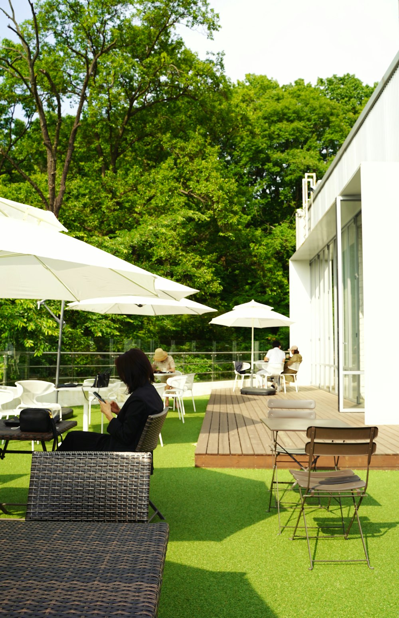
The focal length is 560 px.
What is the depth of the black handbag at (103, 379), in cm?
779.3
